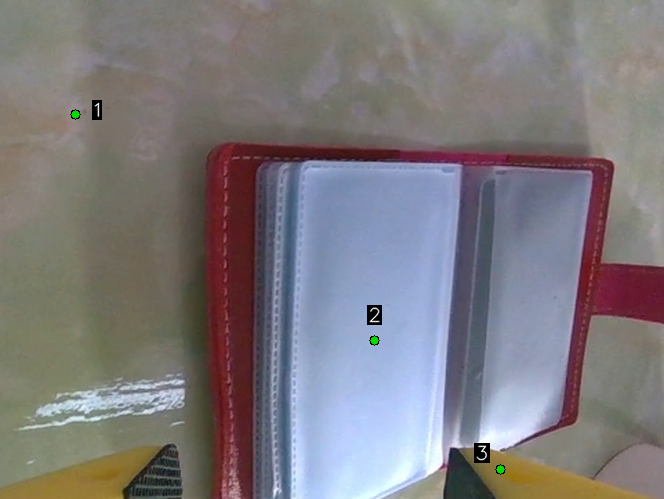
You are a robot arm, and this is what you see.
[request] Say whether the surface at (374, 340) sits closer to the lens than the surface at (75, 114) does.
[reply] no
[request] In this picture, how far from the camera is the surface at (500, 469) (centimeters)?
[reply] 8.1 centimeters or so.
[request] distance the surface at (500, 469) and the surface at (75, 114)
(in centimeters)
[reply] approx 9.9 centimeters
